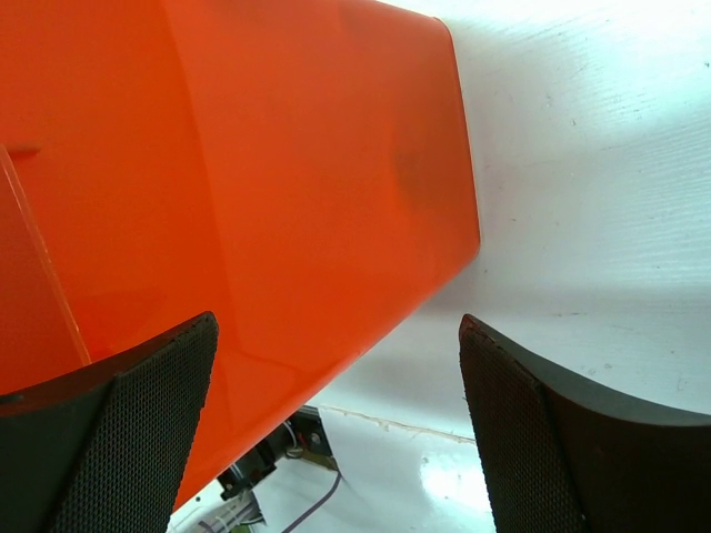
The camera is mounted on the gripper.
**Question:** I want to know how far the point at (x=423, y=248) is from the camera. In centimeters, please.
**Answer:** About 32.7 centimeters.

**Question:** how far between the point at (x=512, y=235) and the point at (x=346, y=242)
In centimeters, please.
**Answer:** My estimate is 19.8 centimeters.

**Question:** The point at (x=290, y=351) vs the point at (x=346, y=242): is the first one nearer the camera? Return a boolean.
**Answer:** True

**Question:** What distance separates the point at (x=423, y=248) from the point at (x=393, y=295) (centimeters)?
**Answer:** Somewhere around 5.4 centimeters.

**Question:** Which is the more faraway one, the point at (x=449, y=371) or the point at (x=393, y=295)?
**Answer:** The point at (x=449, y=371), I'd say.

**Question:** Compute the depth of the point at (x=512, y=235) in camera coordinates. In centimeters, please.
**Answer:** The depth is 38.9 centimeters.

**Question:** Could you check if the point at (x=560, y=142) is closer to the camera than 80 centimeters? Return a boolean.
**Answer:** True

**Question:** How far do you reckon the point at (x=290, y=351) is from the point at (x=449, y=371) (centimeters)?
**Answer:** About 31.3 centimeters.

